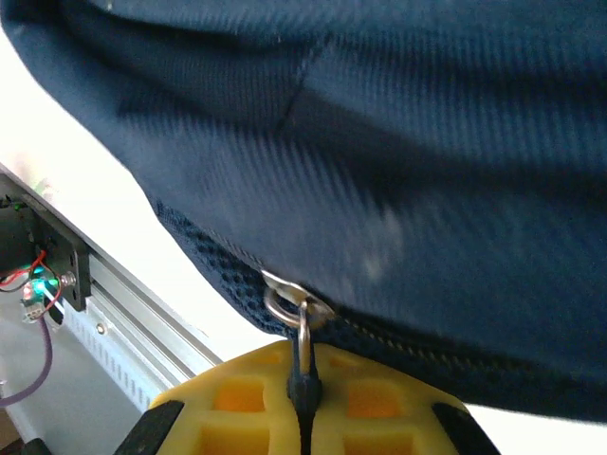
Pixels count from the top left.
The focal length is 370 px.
Pixel x=162, y=373: how much farther than pixel x=221, y=307? Roughly is fine.
Roughly 64 millimeters.

Pixel x=235, y=329: how much farther than pixel x=248, y=365? Roughly is fine.
Roughly 122 millimeters.

Pixel x=120, y=253: how much farther than pixel x=321, y=299? Roughly is fine.
Roughly 187 millimeters.

At what distance from the camera does pixel x=271, y=353 appear? Roughly is fine.
Roughly 82 millimeters.

